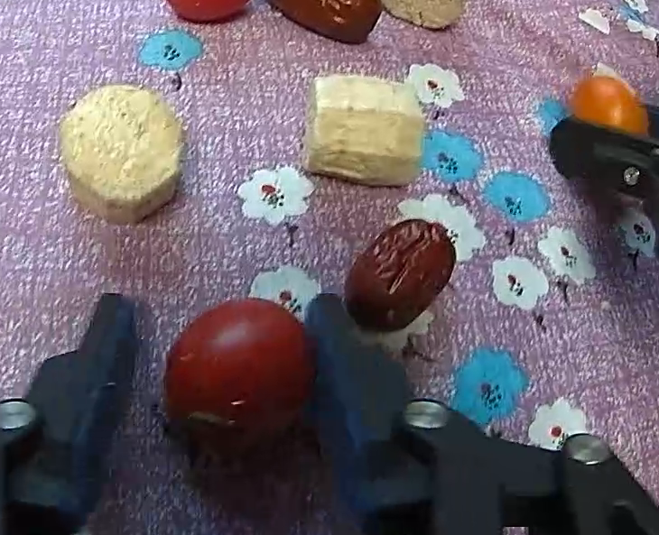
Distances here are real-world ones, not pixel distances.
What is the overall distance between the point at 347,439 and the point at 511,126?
0.138m

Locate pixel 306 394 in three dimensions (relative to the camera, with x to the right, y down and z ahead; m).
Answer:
(-0.004, 0.026, 0.112)

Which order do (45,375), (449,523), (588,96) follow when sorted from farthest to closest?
1. (588,96)
2. (45,375)
3. (449,523)

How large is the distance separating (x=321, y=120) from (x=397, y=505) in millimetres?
96

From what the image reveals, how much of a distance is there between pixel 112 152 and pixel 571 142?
0.144 meters

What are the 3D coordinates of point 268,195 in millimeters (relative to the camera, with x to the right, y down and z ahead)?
(-17, -20, 150)

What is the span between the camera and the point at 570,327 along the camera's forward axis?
6.19 inches

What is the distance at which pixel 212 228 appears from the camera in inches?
5.58

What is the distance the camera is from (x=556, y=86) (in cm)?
20.4

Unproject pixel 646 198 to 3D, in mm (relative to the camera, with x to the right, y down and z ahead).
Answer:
(96, -16, 147)

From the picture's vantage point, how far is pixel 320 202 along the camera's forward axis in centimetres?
15.3

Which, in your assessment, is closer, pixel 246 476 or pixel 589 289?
pixel 246 476

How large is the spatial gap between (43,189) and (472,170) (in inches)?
5.07

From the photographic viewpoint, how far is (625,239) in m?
0.177

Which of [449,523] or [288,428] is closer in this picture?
[449,523]

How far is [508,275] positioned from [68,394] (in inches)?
4.81

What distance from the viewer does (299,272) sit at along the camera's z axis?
0.469ft

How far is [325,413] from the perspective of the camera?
104mm

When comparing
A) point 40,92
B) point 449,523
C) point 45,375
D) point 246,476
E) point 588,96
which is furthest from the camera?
point 588,96

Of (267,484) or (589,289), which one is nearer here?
(267,484)

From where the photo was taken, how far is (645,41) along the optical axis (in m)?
0.233

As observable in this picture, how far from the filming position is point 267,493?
0.117 meters

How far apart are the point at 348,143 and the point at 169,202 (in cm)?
4.9
